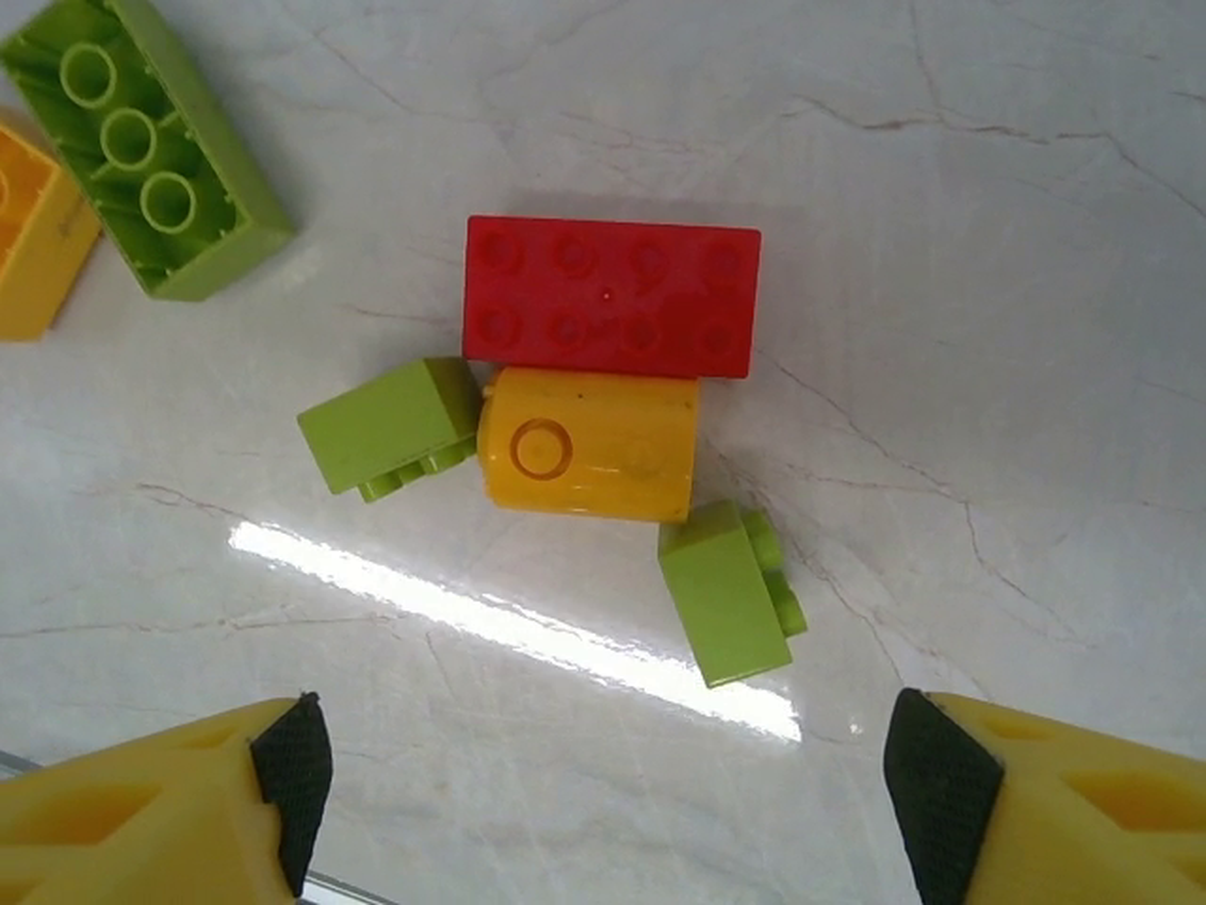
Input: How long do you think the studded yellow block near x=571, y=442 is? No need to be exact.
Output: Roughly 0.05 m.
Input: Please work out how wide the studded yellow block near x=571, y=442 is. No need to be exact.
Output: Roughly 0.03 m.
Input: The studded yellow block near x=571, y=442 is how far from the green brick near x=136, y=123? No need to be exact.
Output: Roughly 0.12 m.
